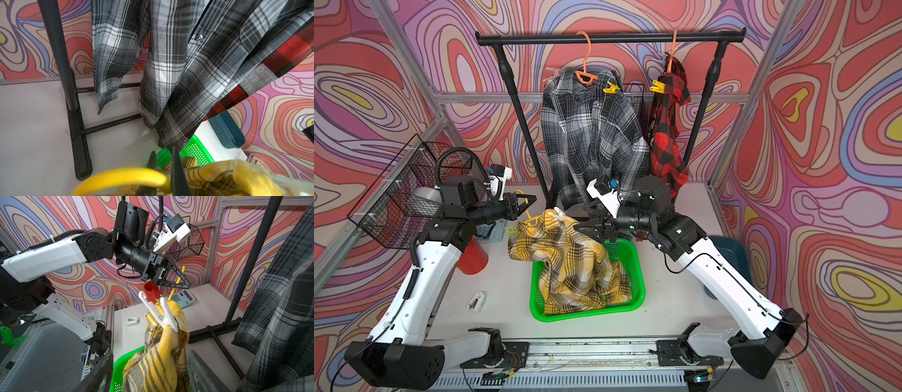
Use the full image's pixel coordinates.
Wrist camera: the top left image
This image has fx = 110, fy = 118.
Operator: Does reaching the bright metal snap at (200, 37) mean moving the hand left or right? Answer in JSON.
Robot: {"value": "right"}
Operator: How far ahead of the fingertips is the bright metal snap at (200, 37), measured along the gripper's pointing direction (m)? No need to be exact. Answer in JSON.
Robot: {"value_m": 0.20}
